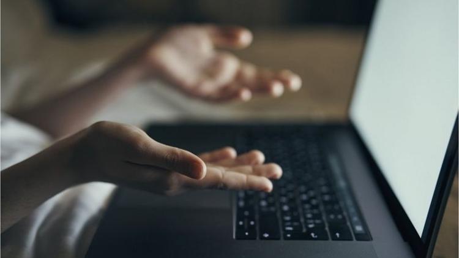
The image puts the laptop keyboard at a depth of 63 centimetres.
The straight-line distance between the trackpad at <175, 201> and the laptop keyboard at <297, 194> is 11 centimetres.
The depth at point <256, 162> is 59 centimetres.
The distance between the camera and the trackpad at <175, 201> comes out to 62 centimetres.
Measured from the camera, point <122, 105> is 89 centimetres away.
Point <393, 222> is at a depth of 59 centimetres.
Point <122, 105> and point <256, 162> are 35 centimetres apart.
